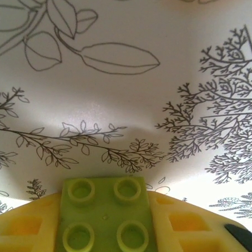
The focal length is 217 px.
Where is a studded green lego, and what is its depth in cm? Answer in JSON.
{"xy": [105, 222], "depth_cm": 7.2}
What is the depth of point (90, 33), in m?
0.050
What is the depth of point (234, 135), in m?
0.078
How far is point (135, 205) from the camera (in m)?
0.075
